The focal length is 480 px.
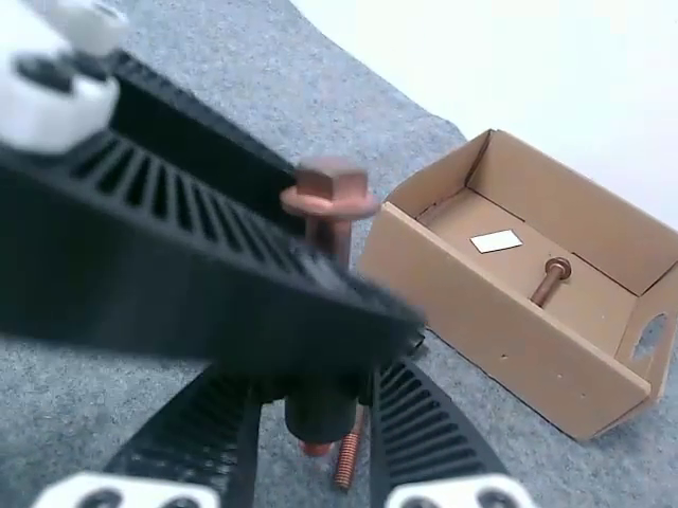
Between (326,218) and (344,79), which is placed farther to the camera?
(344,79)

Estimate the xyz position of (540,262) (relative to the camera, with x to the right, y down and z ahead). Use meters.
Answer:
(0.164, 0.007, 0.411)

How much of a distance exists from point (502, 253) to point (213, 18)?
1.416 ft

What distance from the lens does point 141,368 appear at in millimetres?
263

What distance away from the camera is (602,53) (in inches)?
16.29

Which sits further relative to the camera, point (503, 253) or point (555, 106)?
point (555, 106)

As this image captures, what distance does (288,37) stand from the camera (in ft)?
1.911

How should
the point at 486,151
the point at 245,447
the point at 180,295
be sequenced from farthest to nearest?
the point at 486,151 > the point at 245,447 > the point at 180,295

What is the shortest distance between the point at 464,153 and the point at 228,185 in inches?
13.06

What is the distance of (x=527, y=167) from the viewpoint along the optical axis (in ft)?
1.394

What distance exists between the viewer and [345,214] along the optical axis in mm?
102

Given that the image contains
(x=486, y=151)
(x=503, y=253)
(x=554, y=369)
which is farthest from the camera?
(x=486, y=151)

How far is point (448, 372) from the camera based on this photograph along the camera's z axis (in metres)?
0.313

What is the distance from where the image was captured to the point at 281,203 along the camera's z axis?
0.385ft

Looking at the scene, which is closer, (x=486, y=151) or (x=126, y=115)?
(x=126, y=115)

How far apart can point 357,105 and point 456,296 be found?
28.6cm

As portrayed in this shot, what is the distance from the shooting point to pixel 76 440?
9.09 inches

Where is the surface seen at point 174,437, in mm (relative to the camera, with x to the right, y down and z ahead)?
(-31, 33, 85)

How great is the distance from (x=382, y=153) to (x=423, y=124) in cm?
9.0

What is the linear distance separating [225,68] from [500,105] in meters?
0.287

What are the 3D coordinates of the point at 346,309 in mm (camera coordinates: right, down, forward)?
(0, 9, 82)

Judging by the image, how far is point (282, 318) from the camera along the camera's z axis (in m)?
0.073

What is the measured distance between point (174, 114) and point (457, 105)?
1.565 ft
